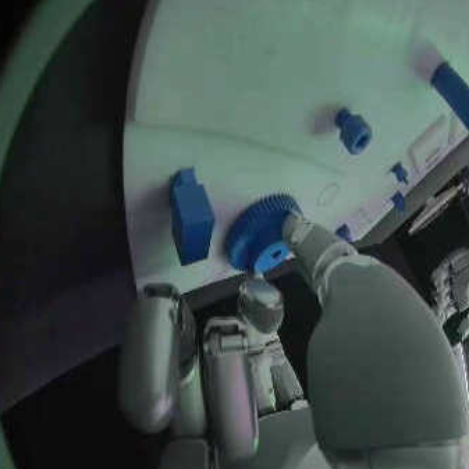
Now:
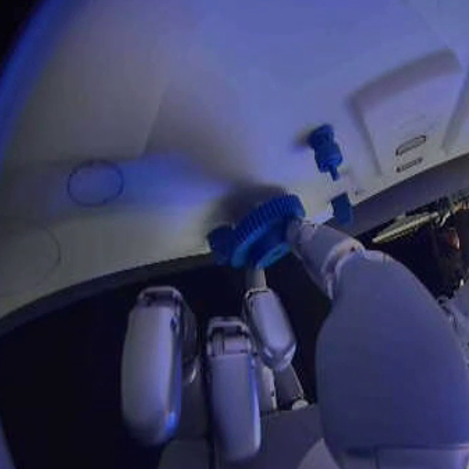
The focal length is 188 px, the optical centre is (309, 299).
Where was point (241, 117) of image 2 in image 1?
[375, 166]
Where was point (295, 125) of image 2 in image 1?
[389, 165]
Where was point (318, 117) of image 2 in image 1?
[396, 159]
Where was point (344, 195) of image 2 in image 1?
[399, 192]
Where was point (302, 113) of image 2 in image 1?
[392, 160]
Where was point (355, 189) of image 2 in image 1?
[404, 187]
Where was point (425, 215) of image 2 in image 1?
[452, 189]
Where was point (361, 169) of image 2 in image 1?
[408, 174]
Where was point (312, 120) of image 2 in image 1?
[394, 161]
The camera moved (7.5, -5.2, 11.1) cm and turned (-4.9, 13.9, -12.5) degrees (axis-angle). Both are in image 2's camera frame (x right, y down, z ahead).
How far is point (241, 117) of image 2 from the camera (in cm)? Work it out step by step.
Same point in image 1: (375, 166)
Lens distortion: too large to triangulate
Depth by eye ≈ 5.6 cm
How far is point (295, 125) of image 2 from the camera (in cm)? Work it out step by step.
Same point in image 1: (389, 165)
Lens distortion: too large to triangulate
Depth by eye ≈ 7.3 cm
